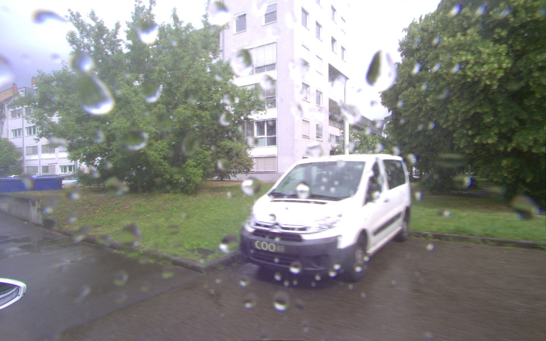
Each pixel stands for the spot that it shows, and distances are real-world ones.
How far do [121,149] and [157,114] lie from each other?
2012 millimetres

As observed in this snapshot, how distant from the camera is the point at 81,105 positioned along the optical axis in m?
9.79

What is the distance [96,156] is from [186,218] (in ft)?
17.3

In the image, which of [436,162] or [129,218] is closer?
[129,218]

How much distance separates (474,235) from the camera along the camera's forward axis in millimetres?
6278

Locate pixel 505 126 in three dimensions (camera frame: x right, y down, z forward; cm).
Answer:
(825, -169, 993)

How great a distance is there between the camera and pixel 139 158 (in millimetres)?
10558

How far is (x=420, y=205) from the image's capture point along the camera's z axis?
1246 cm

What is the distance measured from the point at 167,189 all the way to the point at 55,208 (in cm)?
368

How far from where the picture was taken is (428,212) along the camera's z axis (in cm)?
1014

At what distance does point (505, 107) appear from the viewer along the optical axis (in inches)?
391

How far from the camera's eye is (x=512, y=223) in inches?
275

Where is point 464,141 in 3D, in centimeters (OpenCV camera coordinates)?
(729, -125, 1066)

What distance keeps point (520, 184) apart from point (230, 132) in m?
11.7

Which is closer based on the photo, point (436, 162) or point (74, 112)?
point (74, 112)

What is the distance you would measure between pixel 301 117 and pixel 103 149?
16.2m

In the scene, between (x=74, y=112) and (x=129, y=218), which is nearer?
(x=129, y=218)

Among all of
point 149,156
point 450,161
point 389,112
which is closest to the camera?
point 149,156

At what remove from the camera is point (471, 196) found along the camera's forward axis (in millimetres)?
17339

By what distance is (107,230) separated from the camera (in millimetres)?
6948

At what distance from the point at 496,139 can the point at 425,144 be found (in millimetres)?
7500

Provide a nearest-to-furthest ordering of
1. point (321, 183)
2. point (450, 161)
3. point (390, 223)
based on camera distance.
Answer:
point (390, 223) → point (321, 183) → point (450, 161)

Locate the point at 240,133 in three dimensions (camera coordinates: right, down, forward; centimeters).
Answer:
(-138, -171, 1177)
